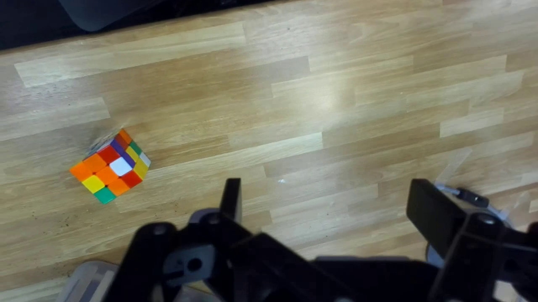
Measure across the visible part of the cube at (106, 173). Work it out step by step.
Real span ~ 7.5 cm
Edges: (88, 189), (138, 146)
Span in the image = sqrt((138 - 88)**2 + (189 - 146)**2) = 66 px
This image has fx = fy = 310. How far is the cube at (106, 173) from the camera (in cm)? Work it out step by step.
Distance from the camera = focal length * real span / span in the image = 310 * 7.5 / 66 = 35.2 cm
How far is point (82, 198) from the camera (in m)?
0.419
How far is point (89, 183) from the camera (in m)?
0.350
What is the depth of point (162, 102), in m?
0.387
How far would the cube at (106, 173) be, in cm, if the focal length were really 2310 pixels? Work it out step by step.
Distance from the camera = focal length * real span / span in the image = 2310 * 7.5 / 66 = 262.5 cm
